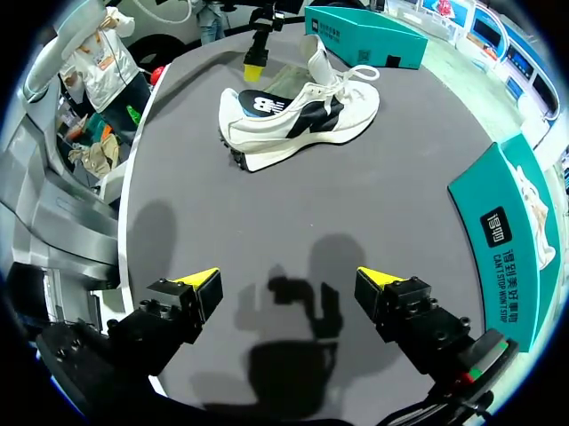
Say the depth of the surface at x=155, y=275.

about 24.0 cm

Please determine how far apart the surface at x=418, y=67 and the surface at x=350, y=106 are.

about 48.9 cm

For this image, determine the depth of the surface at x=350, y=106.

about 25.9 cm

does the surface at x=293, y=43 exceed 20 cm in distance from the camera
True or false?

true

